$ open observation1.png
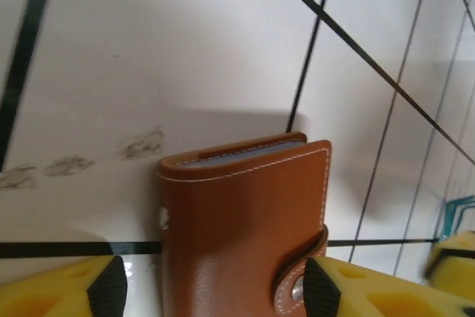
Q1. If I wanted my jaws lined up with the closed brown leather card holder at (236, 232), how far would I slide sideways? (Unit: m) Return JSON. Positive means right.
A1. {"right_m": 0.007}

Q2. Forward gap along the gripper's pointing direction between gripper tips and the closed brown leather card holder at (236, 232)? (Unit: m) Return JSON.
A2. {"answer_m": 0.010}

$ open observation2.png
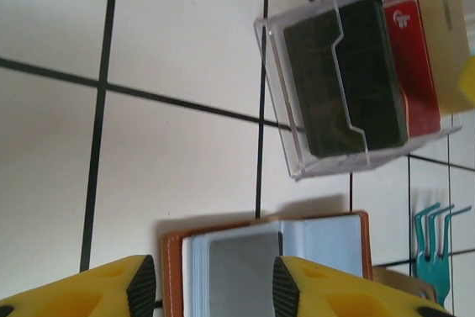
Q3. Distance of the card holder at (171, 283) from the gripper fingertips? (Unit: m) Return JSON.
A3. {"answer_m": 0.068}

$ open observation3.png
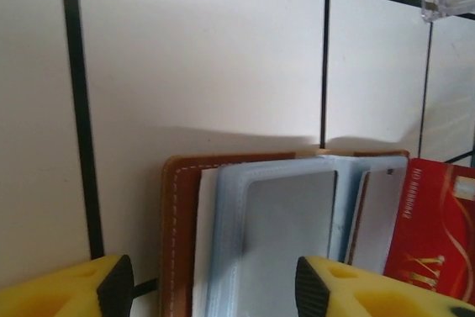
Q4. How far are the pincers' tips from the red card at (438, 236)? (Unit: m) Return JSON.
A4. {"answer_m": 0.135}

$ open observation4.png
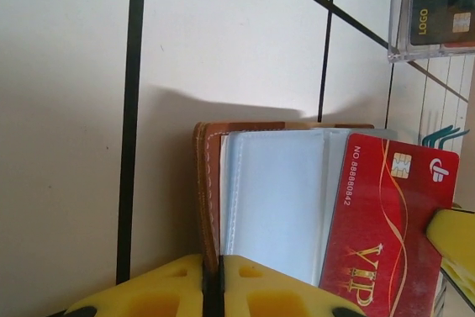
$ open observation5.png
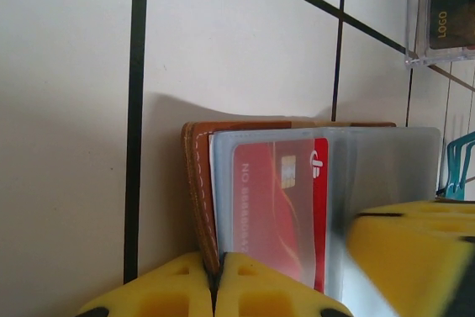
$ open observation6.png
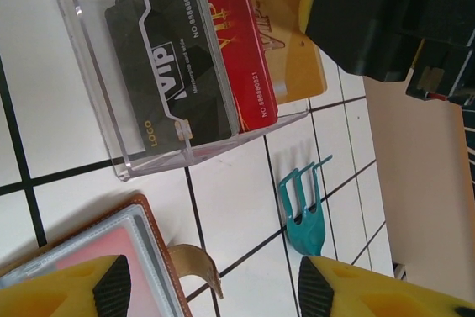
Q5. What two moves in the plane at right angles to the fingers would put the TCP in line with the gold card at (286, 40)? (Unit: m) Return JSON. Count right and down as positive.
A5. {"right_m": 0.046, "down_m": -0.042}

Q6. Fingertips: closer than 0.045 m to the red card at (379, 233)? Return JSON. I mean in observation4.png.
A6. {"answer": false}

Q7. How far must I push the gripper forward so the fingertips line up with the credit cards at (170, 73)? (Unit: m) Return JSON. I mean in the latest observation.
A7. {"answer_m": 0.110}

